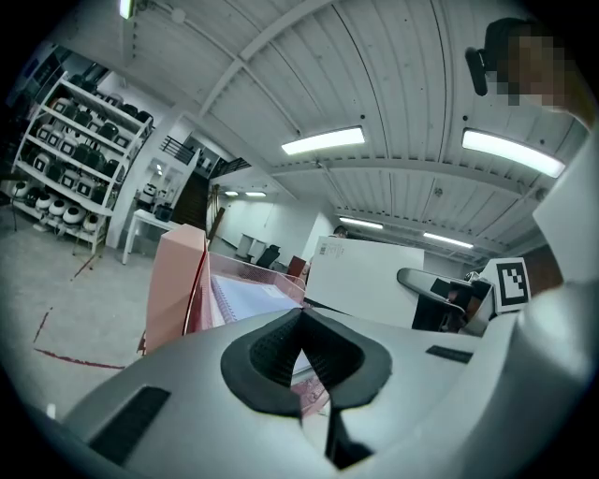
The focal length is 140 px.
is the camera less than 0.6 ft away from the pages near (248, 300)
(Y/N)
N.

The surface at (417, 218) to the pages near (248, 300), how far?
It comes to 12.7 ft.

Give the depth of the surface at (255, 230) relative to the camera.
Estimated at 15.0 ft.

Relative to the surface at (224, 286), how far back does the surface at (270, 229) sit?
13.4 ft.

